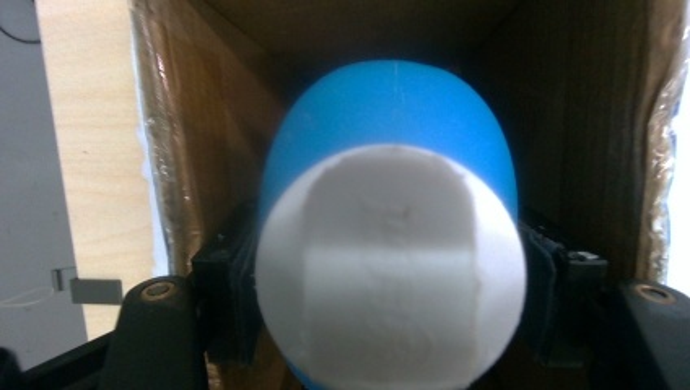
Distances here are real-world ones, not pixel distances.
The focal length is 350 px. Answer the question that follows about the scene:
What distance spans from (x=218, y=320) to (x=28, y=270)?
134.5cm

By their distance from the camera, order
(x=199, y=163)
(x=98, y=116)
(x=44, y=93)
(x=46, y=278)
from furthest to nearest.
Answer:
(x=46, y=278)
(x=44, y=93)
(x=98, y=116)
(x=199, y=163)

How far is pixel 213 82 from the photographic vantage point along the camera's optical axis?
9.1 cm

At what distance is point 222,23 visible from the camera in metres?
0.094

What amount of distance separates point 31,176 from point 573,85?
52.08 inches

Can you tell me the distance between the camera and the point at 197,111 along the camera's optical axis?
0.275 ft

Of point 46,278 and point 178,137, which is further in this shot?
point 46,278

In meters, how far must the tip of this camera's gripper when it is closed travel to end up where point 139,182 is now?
0.229

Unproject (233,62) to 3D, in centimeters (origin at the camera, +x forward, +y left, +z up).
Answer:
(9.3, 3.0, 3.5)

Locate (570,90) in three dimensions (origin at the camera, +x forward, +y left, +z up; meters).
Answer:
(0.086, -0.055, 0.026)

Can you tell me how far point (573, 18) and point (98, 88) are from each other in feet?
0.992

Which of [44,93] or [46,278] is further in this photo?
[46,278]

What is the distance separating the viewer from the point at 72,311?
3.403 feet

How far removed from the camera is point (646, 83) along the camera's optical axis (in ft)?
0.209

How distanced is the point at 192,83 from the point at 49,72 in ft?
0.900

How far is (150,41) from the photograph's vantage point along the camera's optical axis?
70 mm

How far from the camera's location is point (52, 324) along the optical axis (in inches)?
41.39

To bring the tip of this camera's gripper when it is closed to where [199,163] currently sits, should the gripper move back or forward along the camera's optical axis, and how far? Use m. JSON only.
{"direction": "back", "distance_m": 0.030}

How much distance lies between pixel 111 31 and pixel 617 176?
1.031 feet

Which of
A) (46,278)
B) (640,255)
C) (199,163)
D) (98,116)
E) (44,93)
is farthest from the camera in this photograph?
(46,278)

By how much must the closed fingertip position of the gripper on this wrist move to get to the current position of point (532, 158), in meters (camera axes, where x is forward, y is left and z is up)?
(-0.013, -0.044, 0.018)

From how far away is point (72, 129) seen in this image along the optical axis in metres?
0.271

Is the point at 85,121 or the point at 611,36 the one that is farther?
the point at 85,121

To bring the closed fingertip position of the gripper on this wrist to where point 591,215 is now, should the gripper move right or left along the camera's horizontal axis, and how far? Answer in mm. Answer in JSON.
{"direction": "right", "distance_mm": 39}

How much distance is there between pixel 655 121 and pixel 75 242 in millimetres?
358

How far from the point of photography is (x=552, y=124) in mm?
95

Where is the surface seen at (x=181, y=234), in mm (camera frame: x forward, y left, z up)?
(69, 32, -8)
